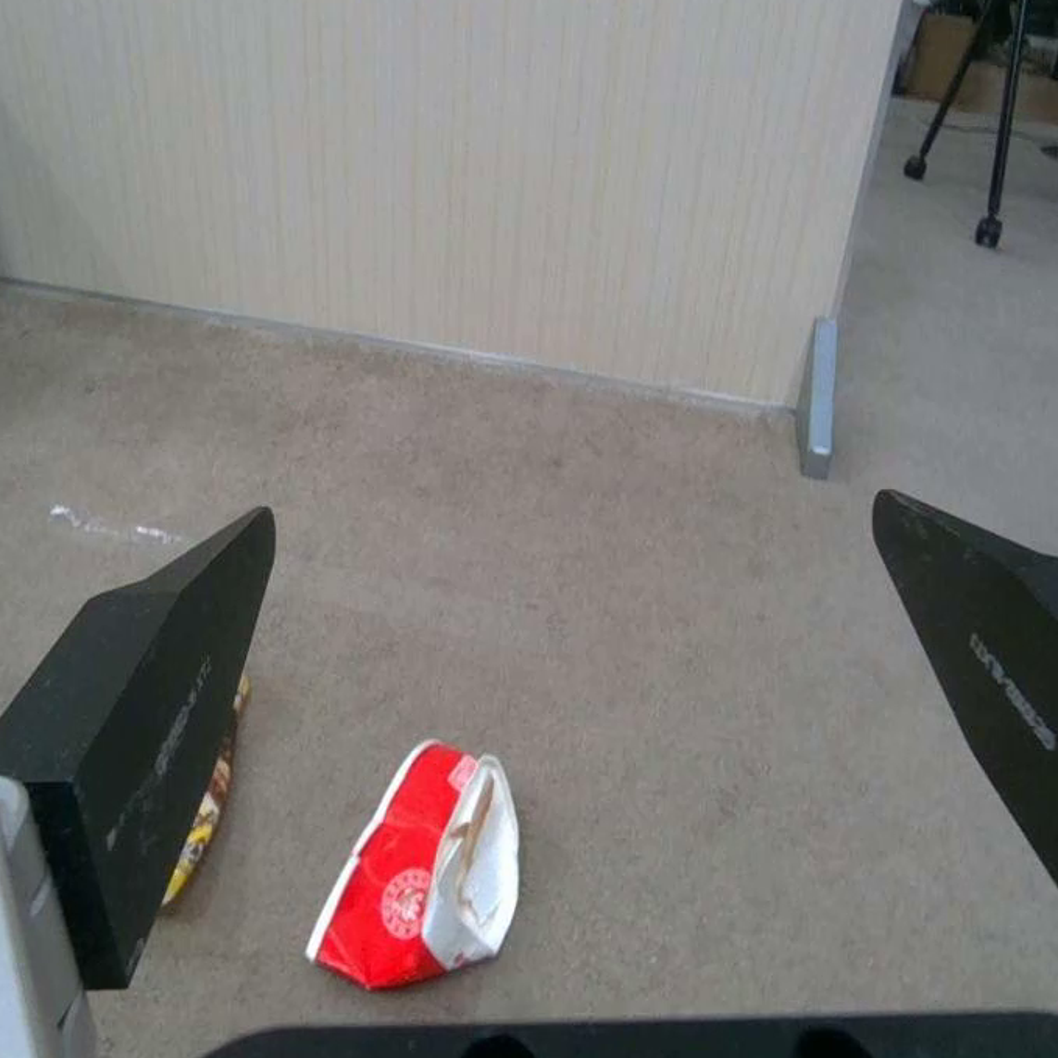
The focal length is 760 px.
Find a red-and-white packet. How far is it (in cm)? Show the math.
Pixel: (419, 906)
Endpoints: (359, 838), (513, 913)
Apparent span = sqrt((513 - 359)^2 + (913 - 838)^2) = 171 px
Actual span ≈ 11.2 cm
Depth = focal length * actual span / apparent span = 760 * 11.2 / 171 = 49.8 cm
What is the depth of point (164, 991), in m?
0.455
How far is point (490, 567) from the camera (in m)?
0.775
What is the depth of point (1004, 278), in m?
1.623
